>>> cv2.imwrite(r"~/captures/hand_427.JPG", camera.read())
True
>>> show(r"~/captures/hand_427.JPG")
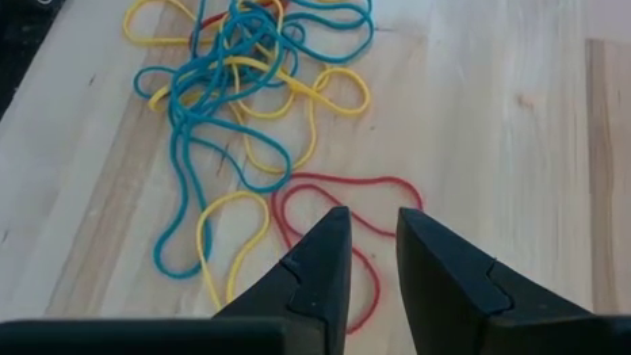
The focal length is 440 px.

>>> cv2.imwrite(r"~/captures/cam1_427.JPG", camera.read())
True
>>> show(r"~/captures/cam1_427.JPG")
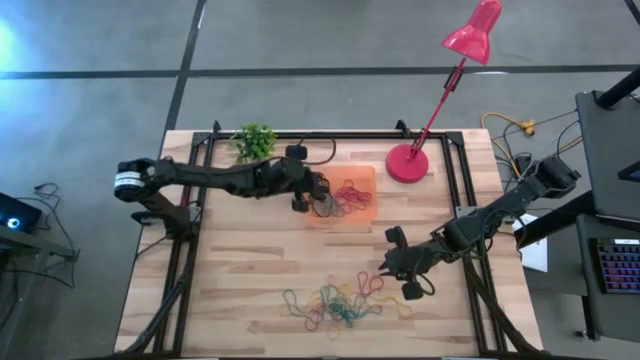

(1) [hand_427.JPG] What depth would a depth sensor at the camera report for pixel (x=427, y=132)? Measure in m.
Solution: 0.229 meters.
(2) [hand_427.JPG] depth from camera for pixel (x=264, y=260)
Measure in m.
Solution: 0.215 meters.
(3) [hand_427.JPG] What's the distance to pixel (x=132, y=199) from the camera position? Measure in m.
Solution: 0.233 meters.
